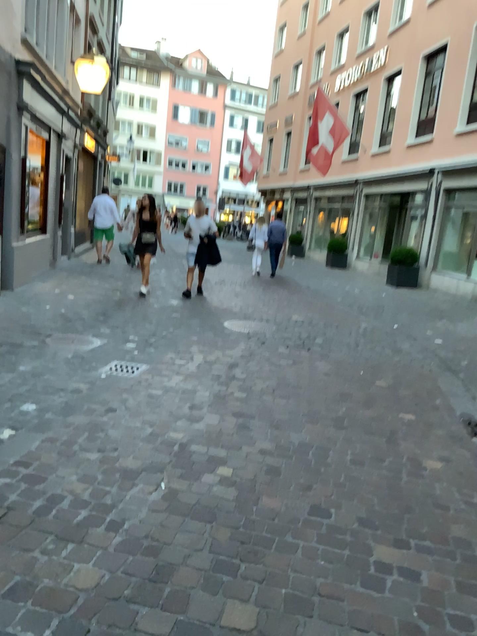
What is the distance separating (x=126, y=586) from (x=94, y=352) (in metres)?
2.98

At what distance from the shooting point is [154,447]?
2.85 meters

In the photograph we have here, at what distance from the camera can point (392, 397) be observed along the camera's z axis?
413 cm

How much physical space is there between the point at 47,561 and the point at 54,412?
1419mm

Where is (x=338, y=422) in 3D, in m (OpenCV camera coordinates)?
(0.66, 0.74, 3.50)

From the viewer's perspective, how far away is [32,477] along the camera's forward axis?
2.42 m

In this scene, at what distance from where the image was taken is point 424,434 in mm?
3459

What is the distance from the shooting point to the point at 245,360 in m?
4.78

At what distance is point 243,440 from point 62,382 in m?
1.45

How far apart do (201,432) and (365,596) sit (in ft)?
4.77

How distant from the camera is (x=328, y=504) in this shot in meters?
2.44

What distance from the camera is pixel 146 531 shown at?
6.87 ft

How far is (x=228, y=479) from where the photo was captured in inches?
102

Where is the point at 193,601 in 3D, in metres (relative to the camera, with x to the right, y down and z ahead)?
(-0.14, 0.96, 1.75)

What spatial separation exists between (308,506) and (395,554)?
428 millimetres

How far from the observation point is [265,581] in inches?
73.8

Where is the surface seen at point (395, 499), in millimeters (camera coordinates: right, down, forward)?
(764, 914, 2570)
